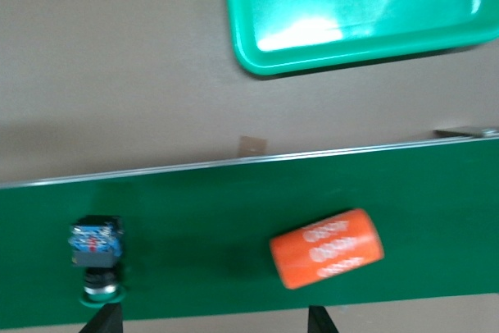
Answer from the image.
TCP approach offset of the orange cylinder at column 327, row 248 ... 9.3 cm.
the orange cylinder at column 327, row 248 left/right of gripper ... Right.
